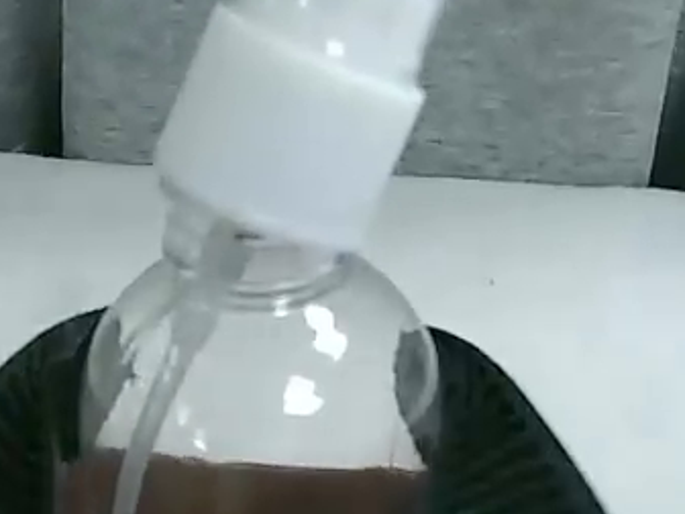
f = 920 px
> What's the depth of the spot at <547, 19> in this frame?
Looking through the camera, the spot at <547, 19> is about 25.0cm away.
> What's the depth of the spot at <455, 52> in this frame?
Looking through the camera, the spot at <455, 52> is about 25.9cm away.
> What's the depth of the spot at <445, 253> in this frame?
Looking through the camera, the spot at <445, 253> is about 26.5cm away.
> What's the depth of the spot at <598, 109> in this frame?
Looking through the camera, the spot at <598, 109> is about 26.6cm away.
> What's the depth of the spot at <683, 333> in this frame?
Looking through the camera, the spot at <683, 333> is about 24.0cm away.
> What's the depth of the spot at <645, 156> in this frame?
Looking through the camera, the spot at <645, 156> is about 27.8cm away.
